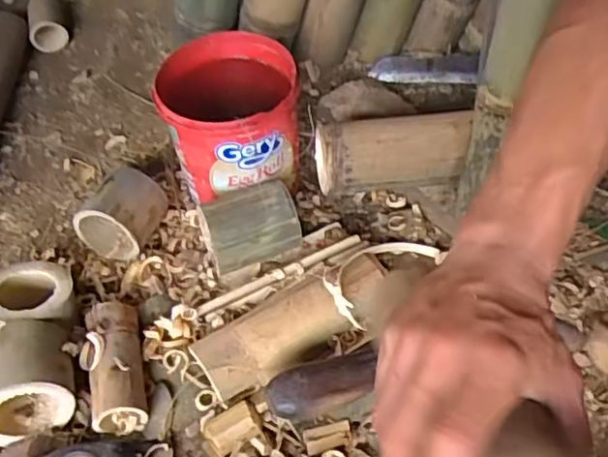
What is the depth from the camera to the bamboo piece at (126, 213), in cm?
65.3
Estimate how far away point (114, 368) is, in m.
0.52
